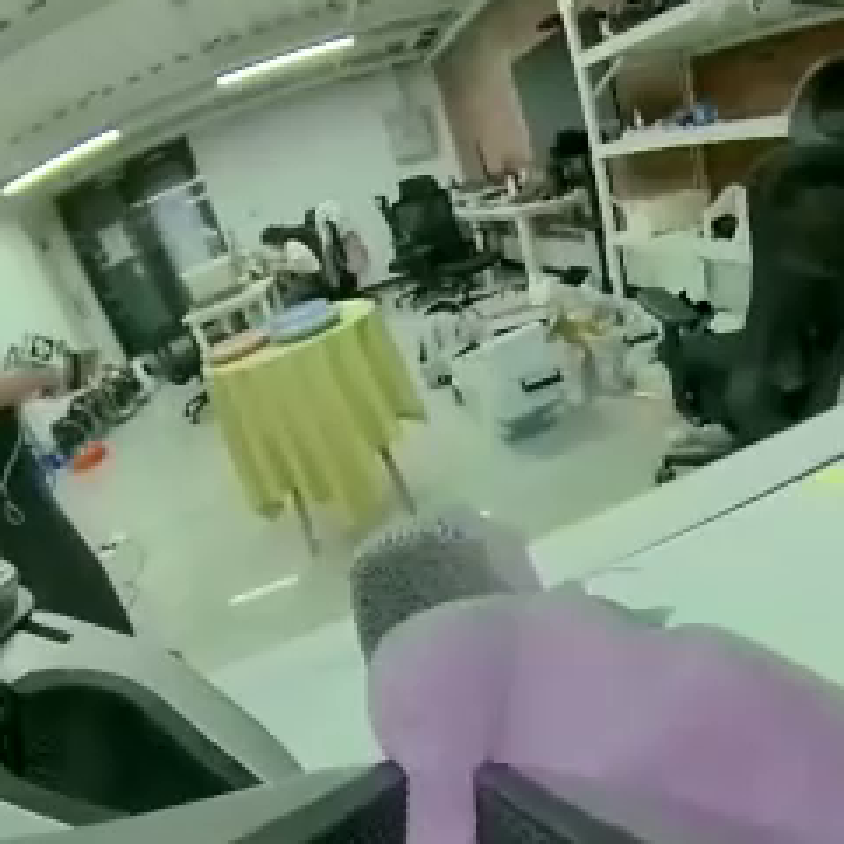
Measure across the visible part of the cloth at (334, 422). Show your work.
Actual size ≈ 63.2 cm
Edge pixels: (237, 468), (412, 387)
Size in the image = sqrt((412 - 237)^2 + (468 - 387)^2) = 193 px
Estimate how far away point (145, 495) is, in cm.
298.3
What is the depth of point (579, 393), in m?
2.28
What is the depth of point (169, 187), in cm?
489.4
